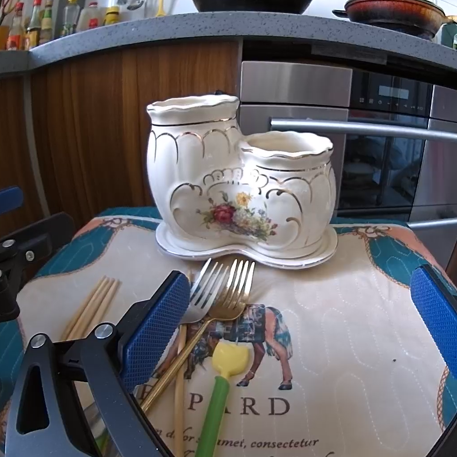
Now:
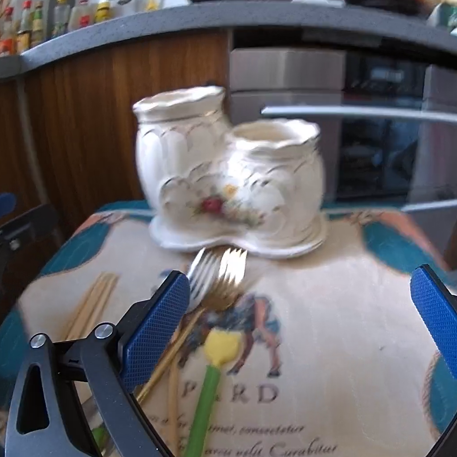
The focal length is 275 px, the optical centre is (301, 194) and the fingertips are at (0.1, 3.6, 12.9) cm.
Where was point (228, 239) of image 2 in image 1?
[237, 249]
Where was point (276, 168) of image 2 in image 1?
[292, 177]
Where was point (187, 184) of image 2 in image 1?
[200, 190]
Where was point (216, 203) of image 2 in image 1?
[227, 211]
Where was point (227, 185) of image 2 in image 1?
[240, 193]
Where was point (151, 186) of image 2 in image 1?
[161, 191]
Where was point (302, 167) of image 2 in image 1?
[318, 178]
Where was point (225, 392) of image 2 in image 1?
[234, 405]
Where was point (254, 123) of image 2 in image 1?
[267, 133]
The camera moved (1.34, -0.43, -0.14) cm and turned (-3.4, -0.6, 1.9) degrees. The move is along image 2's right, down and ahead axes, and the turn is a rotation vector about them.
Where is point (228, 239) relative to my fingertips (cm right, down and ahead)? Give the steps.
Match in image 1: (237, 249)
Lens distortion: small
Corrected for the turn = (237, 249) rotated by (3.4, 0.6, -1.9) degrees = (242, 234)
Disparity in x = 242 - 228 = 14 px
Pixels from centre = 242 - 301 = -59 px
Depth = (focal length * move right - pixels from centre * move ahead) / disparity = (275 * 1.34 - (-59) * (-0.14)) / 14 = (368.5 - 8.26) / 14 = 360.24 / 14 = 25.7 cm
Right of the camera: about -7.0 cm
Down from the camera: about 4.3 cm
From the fingertips = (right, down, depth) - fingertips = (-7.0, 4.3, 25.7) - (0.1, 3.6, 12.9) = (-7.1, 0.7, 12.8) cm
If I closed now, would that point be between the fingertips? no
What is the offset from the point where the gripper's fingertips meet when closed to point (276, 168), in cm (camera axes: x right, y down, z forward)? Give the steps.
Match in image 1: (292, 177)
Lens distortion: small
Corrected for the turn = (292, 177) rotated by (3.4, 0.6, -1.9) degrees = (294, 161)
Disparity in x = 294 - 276 = 18 px
Pixels from centre = 294 - 301 = -7 px
Depth = (focal length * move right - pixels from centre * move ahead) / disparity = (275 * 1.34 - (-7) * (-0.14)) / 18 = (368.5 - 0.98) / 18 = 367.52 / 18 = 20.4 cm
Right of the camera = (x - centre x) * depth / focal length = (276 - 301) * 20.4 / 275 = -1.9 cm
Down from the camera = (y - centre y) * depth / focal length = (168 - 194) * 20.4 / 275 = -1.9 cm
From the fingertips = (right, down, depth) - fingertips = (-1.9, -1.9, 20.4) - (0.1, 3.6, 12.9) = (-2.0, -5.5, 7.5) cm
If I closed now, would that point be between the fingertips? no
